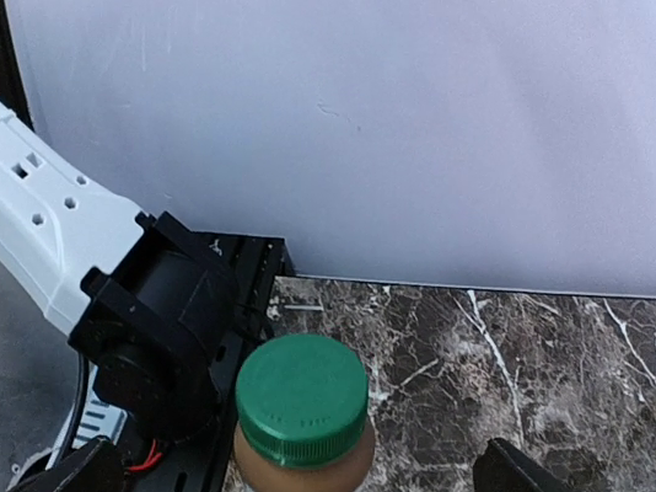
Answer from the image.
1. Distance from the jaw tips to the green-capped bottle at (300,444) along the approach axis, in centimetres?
1.4
